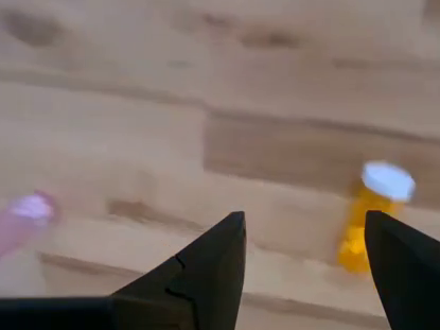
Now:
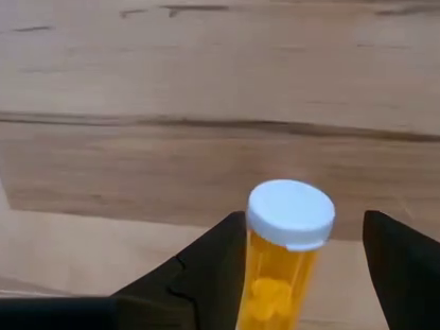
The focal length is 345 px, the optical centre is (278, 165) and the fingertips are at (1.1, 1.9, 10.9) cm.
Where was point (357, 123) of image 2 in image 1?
[435, 133]
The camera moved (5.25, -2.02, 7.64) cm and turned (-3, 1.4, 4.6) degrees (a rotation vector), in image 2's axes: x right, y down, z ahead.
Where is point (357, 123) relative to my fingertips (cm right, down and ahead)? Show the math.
In image 1: (435, 133)
Lens distortion: small
Without the rotation = (435, 133) rotated by (3, -1.4, -4.6) degrees = (422, 103)
Parallax in x = 422 − 357 = 65 px
Pixels from centre = 422 − 278 = 144 px
Depth = (focal length × move right − pixels from centre × move ahead) ÷ parallax = (345 × 5.25 − 144 × 7.64) ÷ 65 = (1811.25 − 1100.16) ÷ 65 = 711.09 ÷ 65 = 10.9 cm
Right of the camera = (x − centre x) × depth ÷ focal length = (357 − 278) × 10.9 ÷ 345 = 2.5 cm
Down from the camera = (y − centre y) × depth ÷ focal length = (123 − 165) × 10.9 ÷ 345 = -1.3 cm
Offset = (right, down, depth) − fingertips = (2.5, -1.3, 10.9) − (1.1, 1.9, 10.9) = (1.4, -3.2, 0.0) cm
Is that point where the fingertips would close? no
